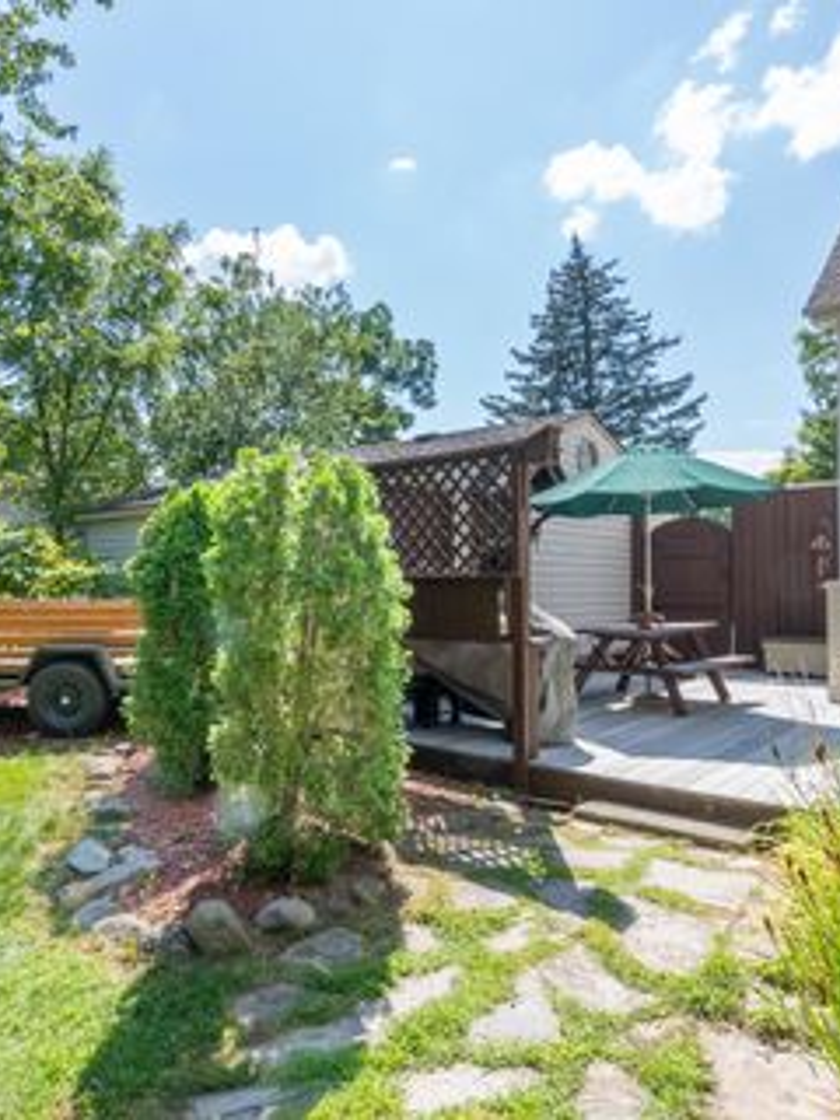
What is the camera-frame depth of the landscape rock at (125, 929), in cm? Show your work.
Edges: (93, 924), (160, 935)
Physical size across the line of sight: about 27.1 cm
Apparent size = sqrt((160 - 93)^2 + (935 - 924)^2) = 68 px
Focal length: about 800 px
Distance = focal length * physical size / apparent size = 800 * 27.1 / 68 = 318.8 cm
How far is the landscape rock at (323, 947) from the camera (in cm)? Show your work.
Edges: (284, 964), (361, 934)
Physical size across the line of sight: about 30.8 cm
Apparent size = sqrt((361 - 284)^2 + (964 - 934)^2) = 83 px
Distance = focal length * physical size / apparent size = 800 * 30.8 / 83 = 296.9 cm
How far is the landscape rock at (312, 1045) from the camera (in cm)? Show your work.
Edges: (249, 1056), (376, 1022)
Physical size across the line of sight: about 39.7 cm
Apparent size = sqrt((376 - 249)^2 + (1056 - 1022)^2) = 131 px
Distance = focal length * physical size / apparent size = 800 * 39.7 / 131 = 242.4 cm
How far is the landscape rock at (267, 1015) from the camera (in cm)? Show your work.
Edges: (233, 1023), (303, 993)
Physical size across the line of sight: about 25.0 cm
Apparent size = sqrt((303 - 233)^2 + (1023 - 993)^2) = 76 px
Distance = focal length * physical size / apparent size = 800 * 25.0 / 76 = 263.2 cm
